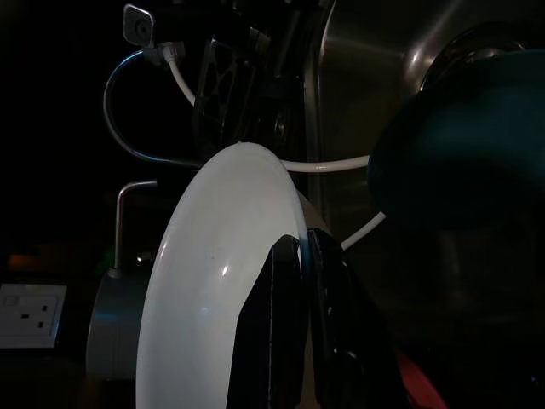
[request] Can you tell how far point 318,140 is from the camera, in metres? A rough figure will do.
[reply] 0.54 metres.
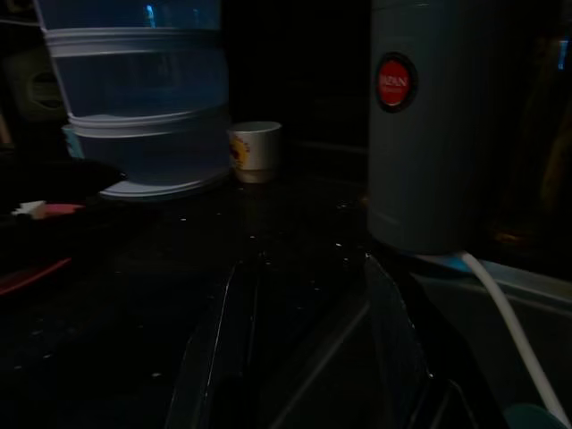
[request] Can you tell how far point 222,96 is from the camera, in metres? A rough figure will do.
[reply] 0.55 metres.
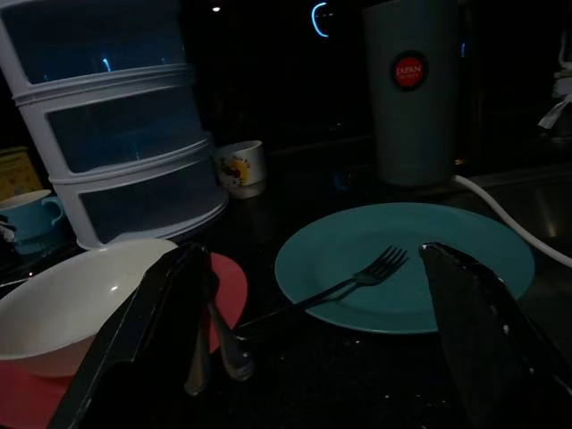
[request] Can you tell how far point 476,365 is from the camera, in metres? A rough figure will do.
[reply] 0.08 metres.
